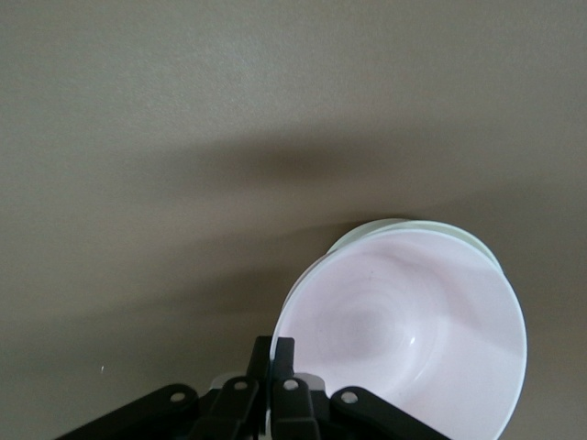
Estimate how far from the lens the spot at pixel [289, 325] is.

193 millimetres

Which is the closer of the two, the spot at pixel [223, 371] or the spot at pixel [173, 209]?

the spot at pixel [173, 209]

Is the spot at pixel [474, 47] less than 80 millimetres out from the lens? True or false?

false

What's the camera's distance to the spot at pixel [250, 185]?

213 millimetres

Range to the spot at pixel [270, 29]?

188 millimetres

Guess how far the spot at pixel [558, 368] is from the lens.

283 millimetres

